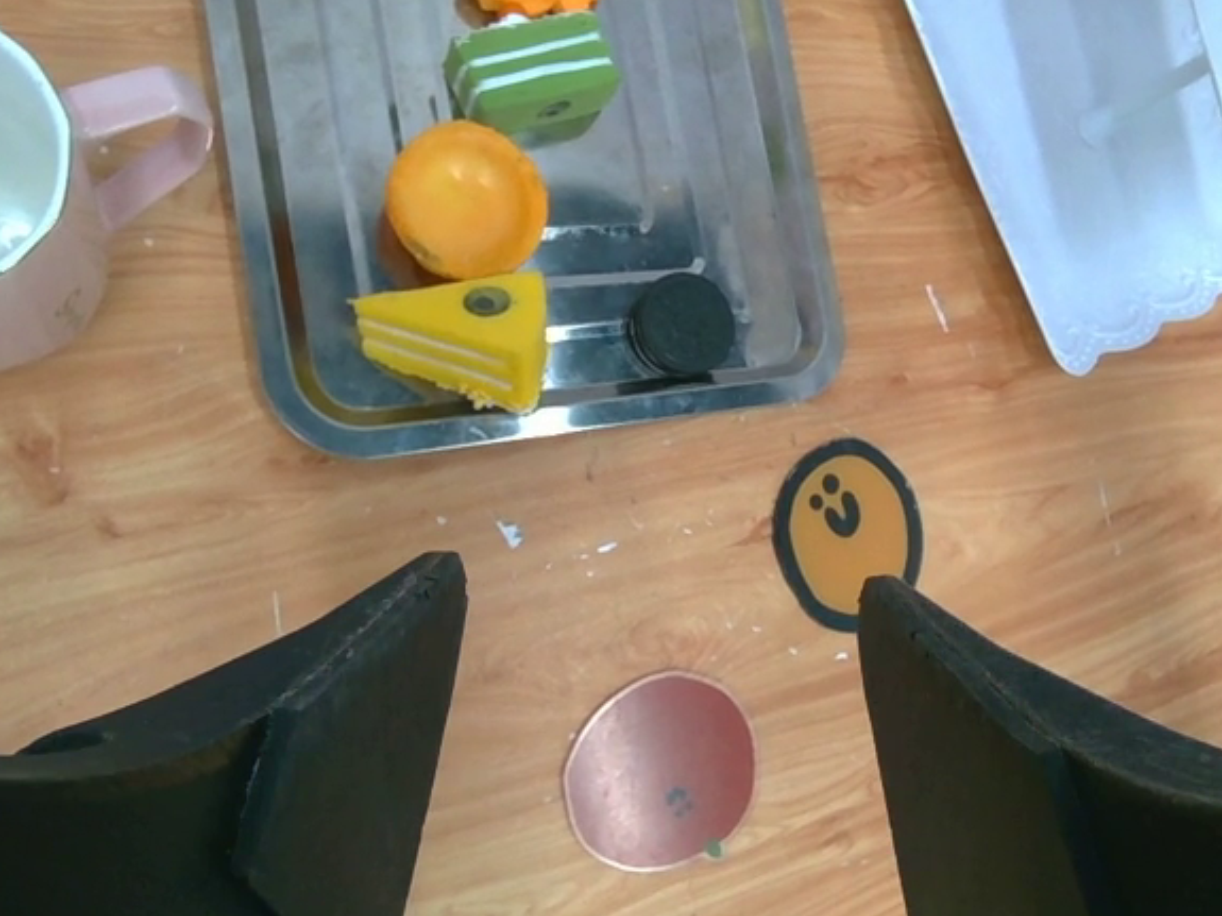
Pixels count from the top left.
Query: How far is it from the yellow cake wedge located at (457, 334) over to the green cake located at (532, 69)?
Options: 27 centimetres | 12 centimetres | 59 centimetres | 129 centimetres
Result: 12 centimetres
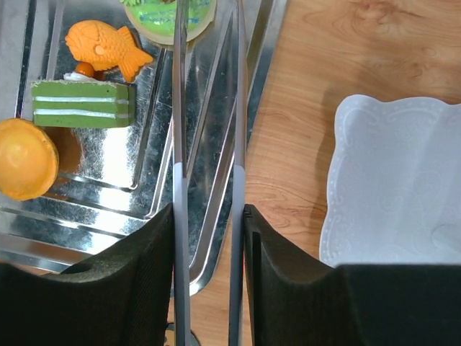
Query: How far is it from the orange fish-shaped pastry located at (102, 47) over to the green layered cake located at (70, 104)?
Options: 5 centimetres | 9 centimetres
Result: 5 centimetres
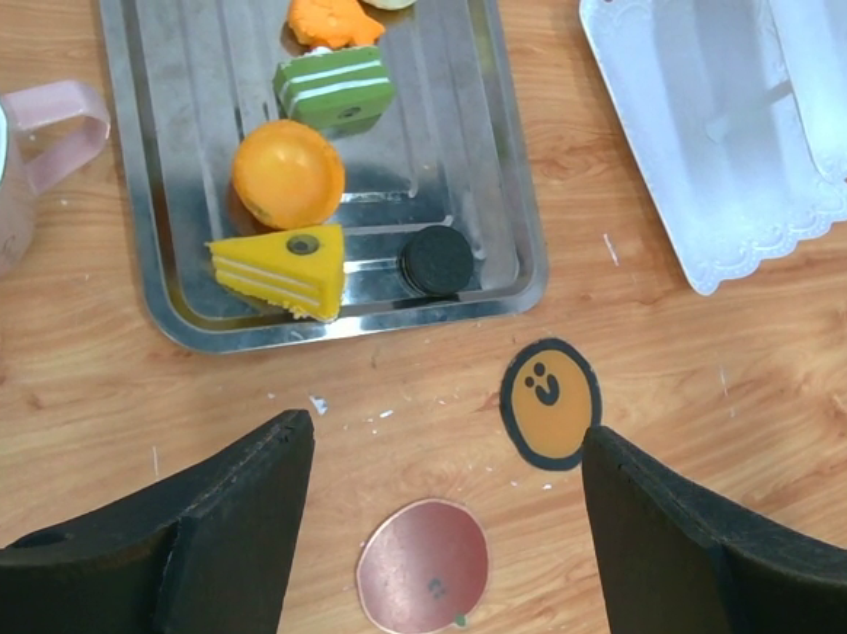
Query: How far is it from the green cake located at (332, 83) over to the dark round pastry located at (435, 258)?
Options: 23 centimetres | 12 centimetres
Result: 12 centimetres
